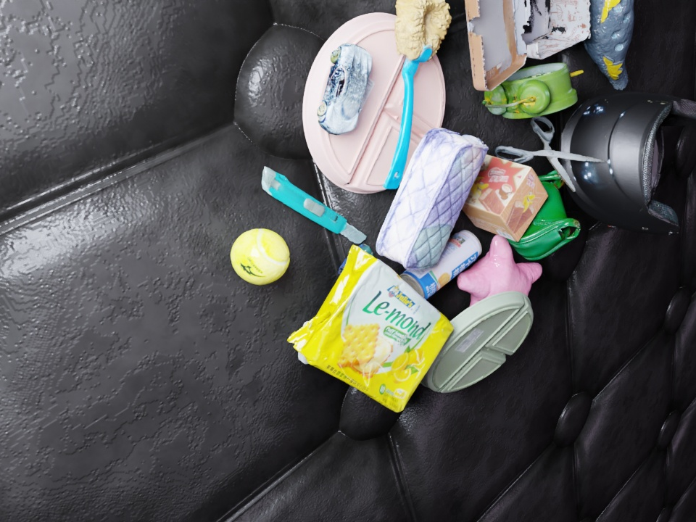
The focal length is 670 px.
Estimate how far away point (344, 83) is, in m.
0.754
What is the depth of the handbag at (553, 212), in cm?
108.2
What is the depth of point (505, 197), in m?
1.000
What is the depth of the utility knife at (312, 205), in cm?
83.9
